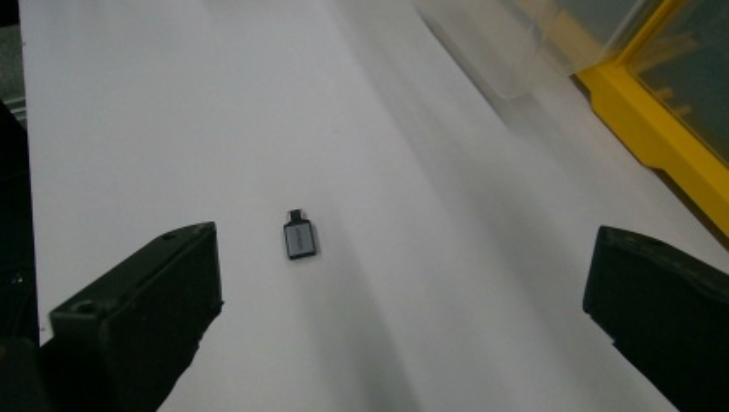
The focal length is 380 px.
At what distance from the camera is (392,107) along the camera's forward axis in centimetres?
24.1

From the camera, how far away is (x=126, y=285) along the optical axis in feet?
0.202

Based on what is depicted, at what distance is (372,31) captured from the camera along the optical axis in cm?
27.2

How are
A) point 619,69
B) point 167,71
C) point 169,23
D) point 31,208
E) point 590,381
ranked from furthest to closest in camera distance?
1. point 169,23
2. point 167,71
3. point 619,69
4. point 31,208
5. point 590,381

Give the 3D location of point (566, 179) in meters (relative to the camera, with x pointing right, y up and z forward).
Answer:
(0.120, 0.016, 0.221)

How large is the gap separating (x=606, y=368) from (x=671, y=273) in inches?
5.41

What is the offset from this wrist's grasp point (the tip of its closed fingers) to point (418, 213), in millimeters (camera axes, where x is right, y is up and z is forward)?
(22, 2, 96)

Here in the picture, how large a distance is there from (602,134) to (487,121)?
2.91 inches

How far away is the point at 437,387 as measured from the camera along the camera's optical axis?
0.170 m

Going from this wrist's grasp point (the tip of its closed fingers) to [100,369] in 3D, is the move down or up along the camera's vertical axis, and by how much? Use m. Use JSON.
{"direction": "down", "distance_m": 0.018}

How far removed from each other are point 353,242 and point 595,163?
0.156 meters

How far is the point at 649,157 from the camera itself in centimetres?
22.1

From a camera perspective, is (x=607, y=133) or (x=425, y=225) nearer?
(x=425, y=225)

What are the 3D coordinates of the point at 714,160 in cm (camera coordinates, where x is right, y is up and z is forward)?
(18.9, 2.4, 20.1)

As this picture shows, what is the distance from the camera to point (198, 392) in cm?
16.7

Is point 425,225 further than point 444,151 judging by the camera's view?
No

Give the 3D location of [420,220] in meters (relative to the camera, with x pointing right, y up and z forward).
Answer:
(0.031, -0.008, 0.206)

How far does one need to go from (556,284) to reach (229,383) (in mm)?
167

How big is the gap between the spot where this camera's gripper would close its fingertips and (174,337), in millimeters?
64

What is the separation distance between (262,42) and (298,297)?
184 millimetres

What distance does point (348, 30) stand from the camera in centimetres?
27.2

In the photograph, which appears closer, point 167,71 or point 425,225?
point 425,225

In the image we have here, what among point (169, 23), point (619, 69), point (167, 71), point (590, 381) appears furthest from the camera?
point (169, 23)

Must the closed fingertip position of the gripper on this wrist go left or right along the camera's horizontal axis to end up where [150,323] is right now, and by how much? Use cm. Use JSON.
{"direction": "left", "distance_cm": 4.5}

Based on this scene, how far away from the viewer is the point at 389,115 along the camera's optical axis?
0.238 m

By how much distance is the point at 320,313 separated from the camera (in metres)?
0.183

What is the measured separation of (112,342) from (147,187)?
0.590ft
